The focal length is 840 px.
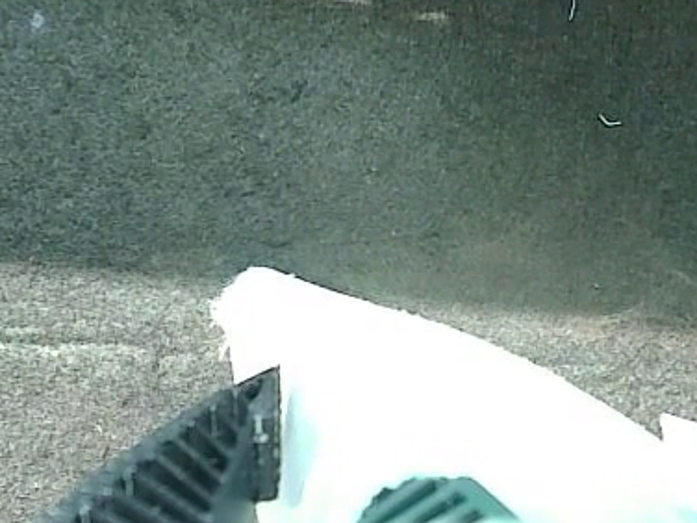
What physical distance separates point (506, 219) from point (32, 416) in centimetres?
14.2

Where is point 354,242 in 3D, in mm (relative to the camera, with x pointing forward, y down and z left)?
(234, -5, -2)

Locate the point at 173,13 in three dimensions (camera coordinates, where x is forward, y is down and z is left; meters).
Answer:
(0.216, -0.063, 0.045)

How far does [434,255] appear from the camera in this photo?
23.7 cm

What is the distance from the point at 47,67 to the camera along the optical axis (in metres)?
0.215

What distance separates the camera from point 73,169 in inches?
8.66

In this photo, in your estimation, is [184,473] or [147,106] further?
[147,106]

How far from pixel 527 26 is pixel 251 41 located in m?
0.075

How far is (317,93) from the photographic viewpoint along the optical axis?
0.738ft

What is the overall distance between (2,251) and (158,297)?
0.137 ft

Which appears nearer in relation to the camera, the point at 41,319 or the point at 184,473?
the point at 184,473

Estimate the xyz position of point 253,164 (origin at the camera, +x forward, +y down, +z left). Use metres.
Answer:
(0.226, -0.026, 0.026)

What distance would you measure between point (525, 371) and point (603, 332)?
0.087 feet

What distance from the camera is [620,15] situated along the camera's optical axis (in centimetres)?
23.2

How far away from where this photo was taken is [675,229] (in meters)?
0.245

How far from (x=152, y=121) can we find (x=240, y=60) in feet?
0.091

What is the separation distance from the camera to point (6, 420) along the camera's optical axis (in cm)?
22.9

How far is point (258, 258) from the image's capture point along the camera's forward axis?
231 millimetres

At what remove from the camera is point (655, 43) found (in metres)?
0.234

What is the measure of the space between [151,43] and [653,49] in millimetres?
136
